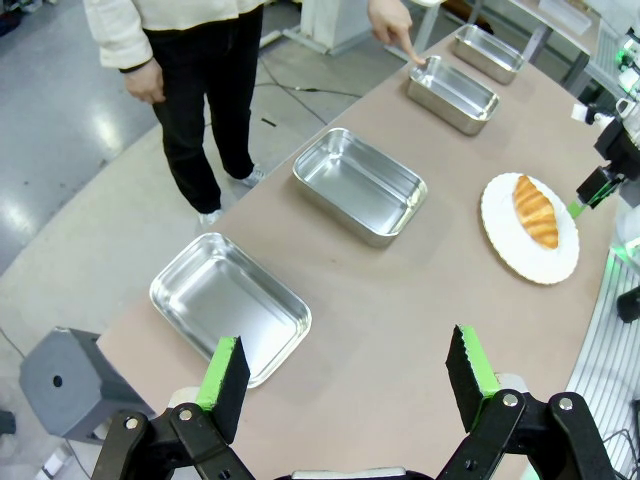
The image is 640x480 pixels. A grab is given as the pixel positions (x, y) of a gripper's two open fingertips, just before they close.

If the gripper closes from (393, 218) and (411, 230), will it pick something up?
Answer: Yes

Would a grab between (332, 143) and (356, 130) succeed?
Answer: No

